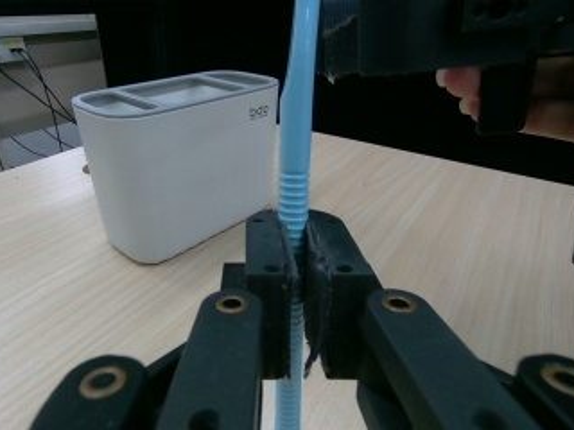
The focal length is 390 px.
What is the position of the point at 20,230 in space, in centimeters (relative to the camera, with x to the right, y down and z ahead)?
(-22.4, 1.3, 31.1)

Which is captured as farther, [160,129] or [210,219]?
[210,219]

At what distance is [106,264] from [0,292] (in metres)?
0.07

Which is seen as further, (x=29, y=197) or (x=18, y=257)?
(x=29, y=197)

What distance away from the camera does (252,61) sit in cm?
109.2

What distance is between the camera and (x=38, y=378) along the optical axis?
0.636 ft

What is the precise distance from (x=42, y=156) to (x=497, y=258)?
7.587 feet

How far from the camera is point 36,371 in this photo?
0.648ft

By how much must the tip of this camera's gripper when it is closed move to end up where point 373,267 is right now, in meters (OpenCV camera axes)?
(0.062, 0.032, 0.181)

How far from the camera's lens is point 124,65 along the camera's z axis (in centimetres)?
127.5

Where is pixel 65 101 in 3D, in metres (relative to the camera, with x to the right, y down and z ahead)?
(-0.913, -0.470, 1.536)

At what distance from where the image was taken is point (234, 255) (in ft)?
0.98

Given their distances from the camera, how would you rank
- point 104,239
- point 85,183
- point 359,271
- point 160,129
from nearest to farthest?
1. point 359,271
2. point 160,129
3. point 104,239
4. point 85,183

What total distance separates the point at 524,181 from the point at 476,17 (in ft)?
1.35

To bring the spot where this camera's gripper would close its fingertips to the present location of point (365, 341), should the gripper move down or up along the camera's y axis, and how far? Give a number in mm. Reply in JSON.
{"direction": "down", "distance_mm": 17}

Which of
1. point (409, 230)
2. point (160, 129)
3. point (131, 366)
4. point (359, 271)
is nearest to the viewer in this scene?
point (131, 366)

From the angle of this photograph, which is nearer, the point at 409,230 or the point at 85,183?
the point at 409,230

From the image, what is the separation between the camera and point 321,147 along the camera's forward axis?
1.688 ft

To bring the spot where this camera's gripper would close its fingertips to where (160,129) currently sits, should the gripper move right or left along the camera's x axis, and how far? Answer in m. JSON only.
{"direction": "left", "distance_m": 0.080}

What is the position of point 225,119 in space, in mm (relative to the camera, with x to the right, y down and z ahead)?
(-44, -68, 273)

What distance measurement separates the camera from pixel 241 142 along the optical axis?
295mm

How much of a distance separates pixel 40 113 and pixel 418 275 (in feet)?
5.43

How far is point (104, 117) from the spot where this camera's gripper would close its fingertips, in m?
0.17

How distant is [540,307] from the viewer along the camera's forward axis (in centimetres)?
26.9

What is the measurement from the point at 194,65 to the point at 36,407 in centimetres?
125.9

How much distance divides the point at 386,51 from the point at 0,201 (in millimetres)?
394

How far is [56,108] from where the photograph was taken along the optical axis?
150.5cm
